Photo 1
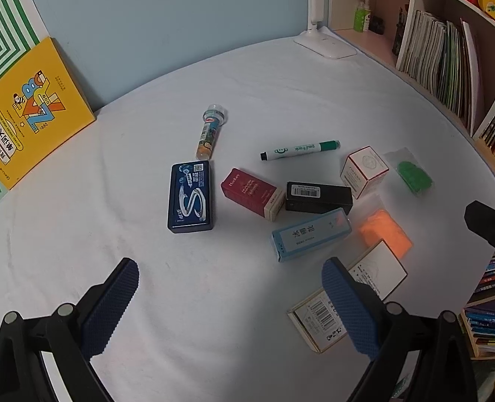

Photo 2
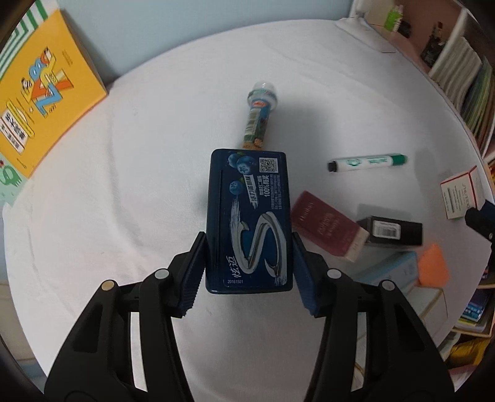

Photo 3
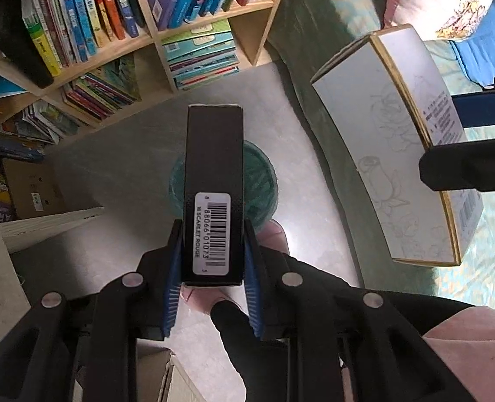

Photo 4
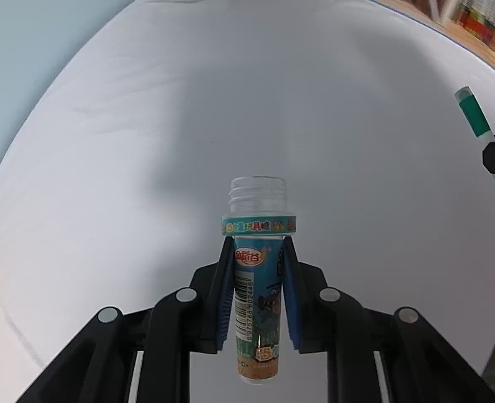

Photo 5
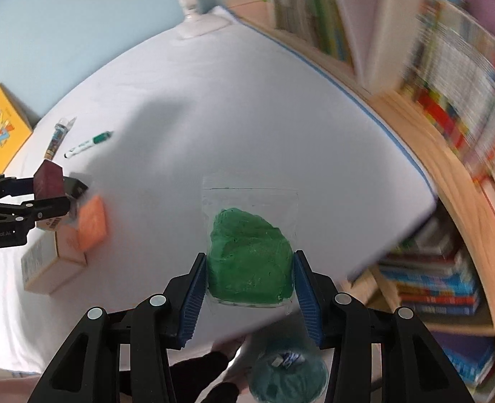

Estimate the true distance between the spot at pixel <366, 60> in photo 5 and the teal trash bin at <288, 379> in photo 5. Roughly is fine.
About 37 inches.
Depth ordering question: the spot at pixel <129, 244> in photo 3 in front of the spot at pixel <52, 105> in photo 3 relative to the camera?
No.
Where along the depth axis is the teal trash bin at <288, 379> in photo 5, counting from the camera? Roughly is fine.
Around 24 inches.
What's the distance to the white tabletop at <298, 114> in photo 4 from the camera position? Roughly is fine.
Around 9 inches.
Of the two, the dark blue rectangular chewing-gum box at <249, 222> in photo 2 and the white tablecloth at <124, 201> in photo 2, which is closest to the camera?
The dark blue rectangular chewing-gum box is closest.
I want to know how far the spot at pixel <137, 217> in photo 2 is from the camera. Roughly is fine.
Estimated at 7 inches.
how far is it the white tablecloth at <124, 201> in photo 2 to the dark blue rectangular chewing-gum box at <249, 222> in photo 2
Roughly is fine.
Straight line: 6 inches.
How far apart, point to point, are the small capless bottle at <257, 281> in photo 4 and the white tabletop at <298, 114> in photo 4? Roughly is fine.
The distance is about 7 inches.
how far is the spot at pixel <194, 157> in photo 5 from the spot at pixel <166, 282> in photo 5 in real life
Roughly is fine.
Around 5 inches, point to point.
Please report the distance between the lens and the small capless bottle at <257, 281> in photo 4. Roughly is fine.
4 inches.
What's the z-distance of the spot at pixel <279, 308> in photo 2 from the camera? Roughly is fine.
The depth is 6 inches.
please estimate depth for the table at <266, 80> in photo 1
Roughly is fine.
The camera is 15 inches from the table at <266, 80> in photo 1.
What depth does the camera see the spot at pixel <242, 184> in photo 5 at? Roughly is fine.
The camera is 8 inches from the spot at pixel <242, 184> in photo 5.
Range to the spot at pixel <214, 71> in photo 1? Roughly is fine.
Roughly 16 inches from the viewpoint.
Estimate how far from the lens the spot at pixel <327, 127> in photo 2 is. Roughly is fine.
Approximately 7 inches.
